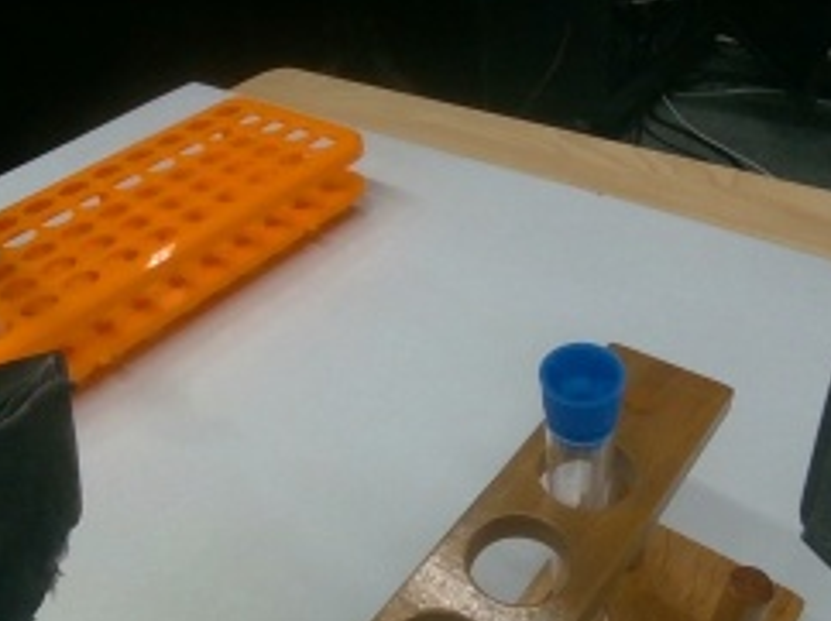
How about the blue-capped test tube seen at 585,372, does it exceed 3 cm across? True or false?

False

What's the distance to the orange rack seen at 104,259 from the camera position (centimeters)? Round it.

36

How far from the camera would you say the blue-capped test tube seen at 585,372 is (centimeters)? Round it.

15

